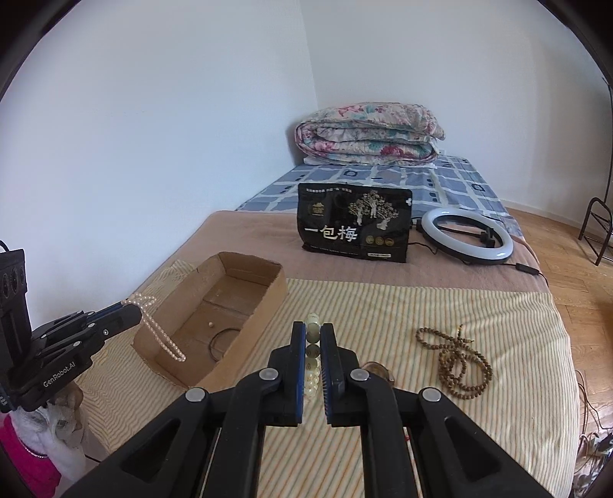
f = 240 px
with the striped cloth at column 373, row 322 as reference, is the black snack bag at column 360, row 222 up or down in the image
up
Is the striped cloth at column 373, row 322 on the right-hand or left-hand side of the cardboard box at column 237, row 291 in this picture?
right
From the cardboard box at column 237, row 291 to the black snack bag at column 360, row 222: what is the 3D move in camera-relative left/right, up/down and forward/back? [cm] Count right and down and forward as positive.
+24.3, -13.6, +1.1
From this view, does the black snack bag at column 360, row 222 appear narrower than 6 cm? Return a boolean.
False
